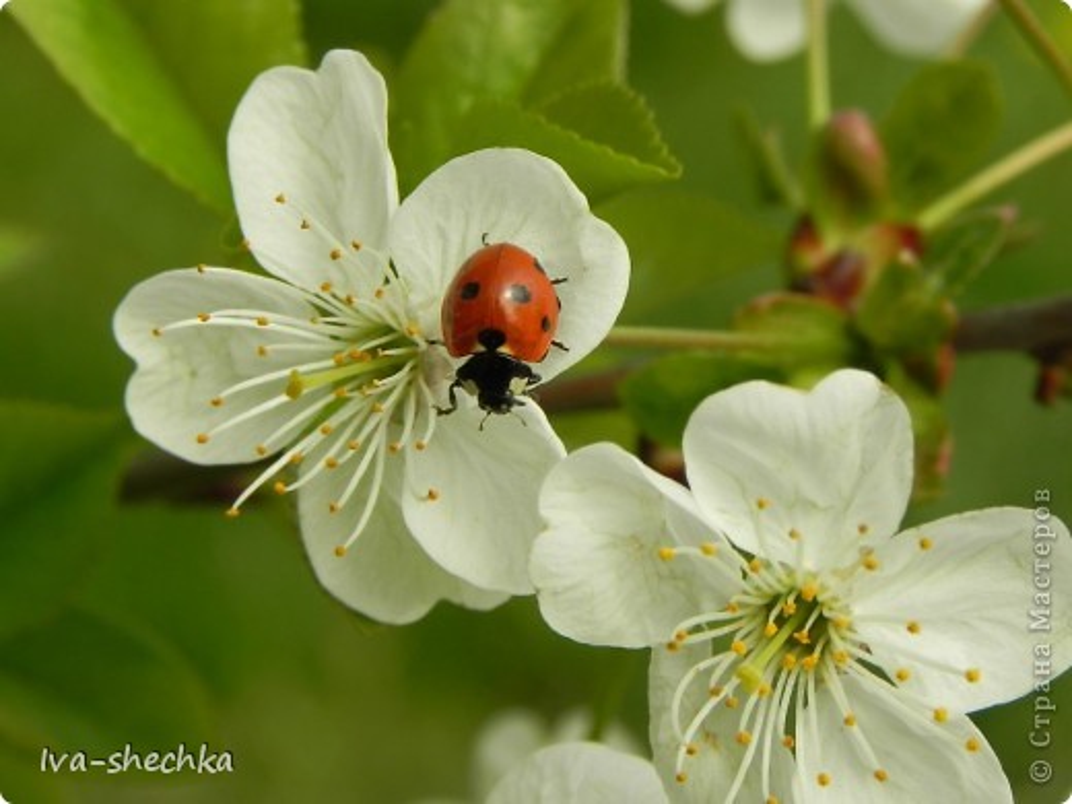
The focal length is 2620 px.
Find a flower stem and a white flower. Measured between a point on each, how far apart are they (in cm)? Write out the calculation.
Flower stem: pixel (691, 339), depth ≈ 12.4 cm
White flower: pixel (367, 345), depth ≈ 12.3 cm
Gap in the image plane ≈ 1.5 cm
Depth gap = 12.4 - 12.3 = 0.1 cm
Straight-line distance = sqrt(gap in the image plane^2 + depth gap^2) = sqrt(1.5^2 + 0.1^2) = 1.5 cm
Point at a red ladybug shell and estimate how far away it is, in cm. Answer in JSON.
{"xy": [501, 306], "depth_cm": 11.3}
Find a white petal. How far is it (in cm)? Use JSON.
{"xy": [316, 172], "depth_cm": 12.2}
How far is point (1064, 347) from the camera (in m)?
0.13
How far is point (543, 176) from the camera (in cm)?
11.3
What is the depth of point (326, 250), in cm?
12.3
